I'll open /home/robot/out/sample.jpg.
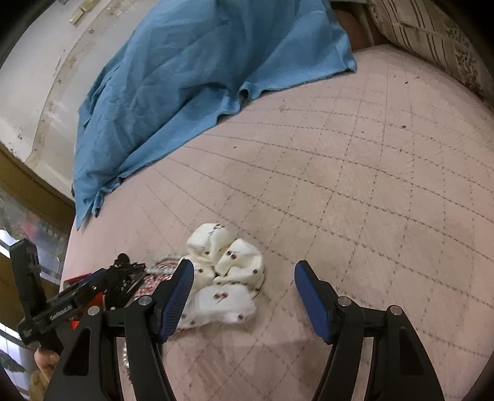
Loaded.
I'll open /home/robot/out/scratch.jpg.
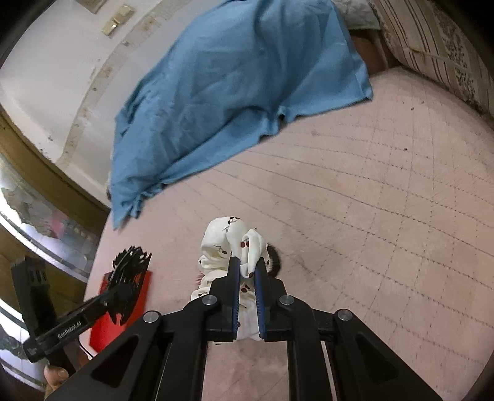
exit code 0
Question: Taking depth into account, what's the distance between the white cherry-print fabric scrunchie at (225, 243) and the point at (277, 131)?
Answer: 32.3 cm.

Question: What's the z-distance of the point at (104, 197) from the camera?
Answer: 113.8 cm.

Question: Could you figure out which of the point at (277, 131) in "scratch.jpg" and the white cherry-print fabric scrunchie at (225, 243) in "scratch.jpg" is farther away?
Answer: The point at (277, 131) in "scratch.jpg".

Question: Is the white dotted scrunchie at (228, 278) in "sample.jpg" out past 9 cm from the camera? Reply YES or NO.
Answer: YES.

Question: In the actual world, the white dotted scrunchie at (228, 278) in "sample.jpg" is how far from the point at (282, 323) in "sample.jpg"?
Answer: 5.3 cm.

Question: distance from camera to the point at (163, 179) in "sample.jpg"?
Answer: 31.6 cm.

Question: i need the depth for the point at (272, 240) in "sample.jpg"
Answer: 15.7 cm.

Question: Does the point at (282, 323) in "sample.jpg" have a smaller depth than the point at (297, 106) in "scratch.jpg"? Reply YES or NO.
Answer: YES.

